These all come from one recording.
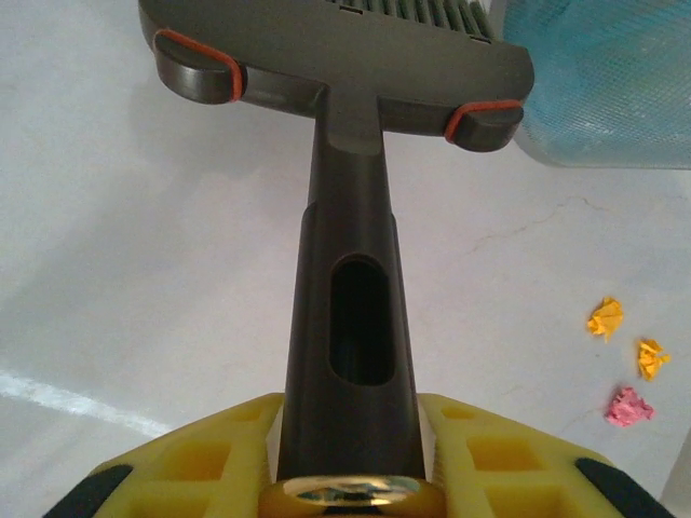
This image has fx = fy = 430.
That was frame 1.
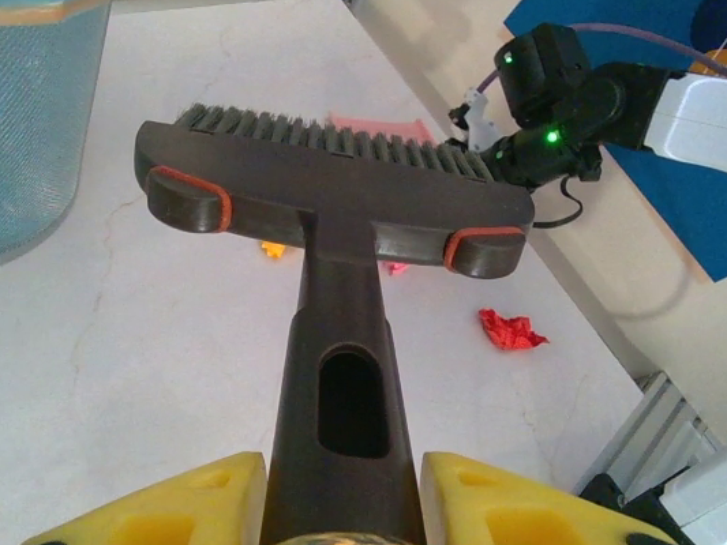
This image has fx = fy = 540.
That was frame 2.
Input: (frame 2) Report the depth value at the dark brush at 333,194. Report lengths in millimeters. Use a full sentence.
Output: The dark brush at 333,194 lies at roughly 171 mm from the camera.
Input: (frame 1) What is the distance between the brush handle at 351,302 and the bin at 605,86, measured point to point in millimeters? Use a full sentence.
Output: A string stretched from the brush handle at 351,302 to the bin at 605,86 would measure 290 mm.
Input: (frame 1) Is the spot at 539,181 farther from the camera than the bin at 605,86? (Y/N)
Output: Y
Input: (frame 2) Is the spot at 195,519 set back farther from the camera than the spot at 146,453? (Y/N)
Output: N
